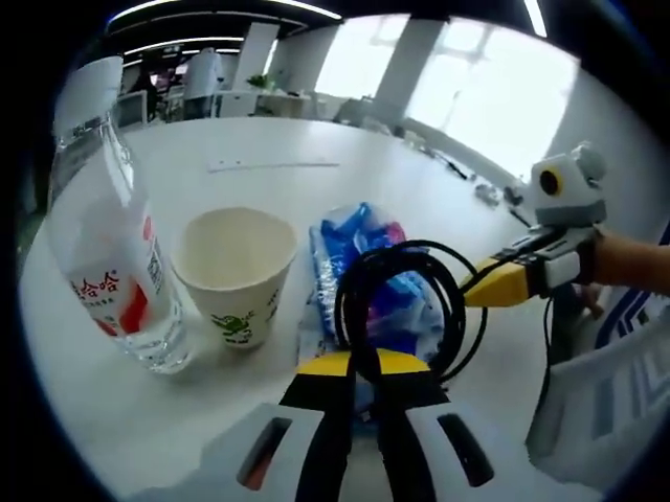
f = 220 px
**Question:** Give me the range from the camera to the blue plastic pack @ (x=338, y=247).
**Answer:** 8.4 inches

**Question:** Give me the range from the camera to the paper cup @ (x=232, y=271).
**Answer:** 5.3 inches

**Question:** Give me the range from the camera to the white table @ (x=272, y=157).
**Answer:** 16.2 inches

